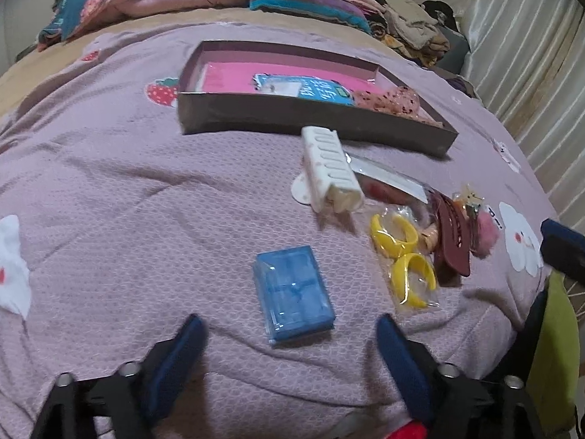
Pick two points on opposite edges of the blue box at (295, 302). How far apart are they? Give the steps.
Physical span ≈ 4.2 cm
Endpoints: (282, 249), (304, 335)
Span in the image = sqrt((304 - 282)^2 + (335 - 249)^2) = 89 px
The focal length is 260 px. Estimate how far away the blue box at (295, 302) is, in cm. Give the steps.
Depth = focal length * physical span / span in the image = 260 * 4.2 / 89 = 12.3 cm
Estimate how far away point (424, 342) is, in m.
0.15
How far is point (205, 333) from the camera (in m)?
0.11
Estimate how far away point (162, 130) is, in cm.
18.3
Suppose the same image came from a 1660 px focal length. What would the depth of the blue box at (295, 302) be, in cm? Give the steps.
Depth = focal length * physical span / span in the image = 1660 * 4.2 / 89 = 78.3 cm
